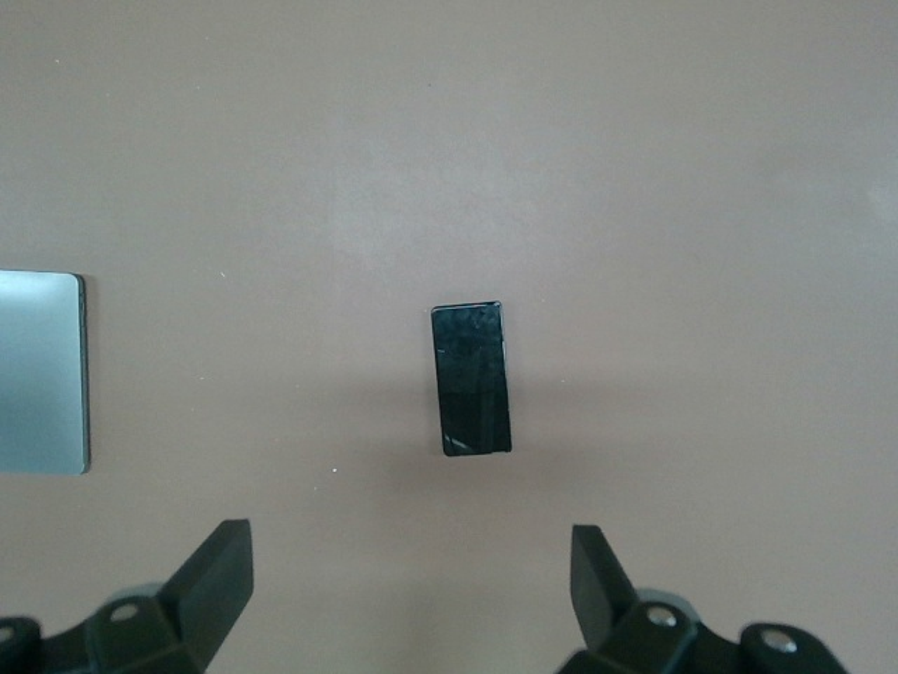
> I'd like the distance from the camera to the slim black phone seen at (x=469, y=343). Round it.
55 cm, roughly.
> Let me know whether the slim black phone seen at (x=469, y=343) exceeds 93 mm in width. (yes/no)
no
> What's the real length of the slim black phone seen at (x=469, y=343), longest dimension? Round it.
It's about 15 cm long.
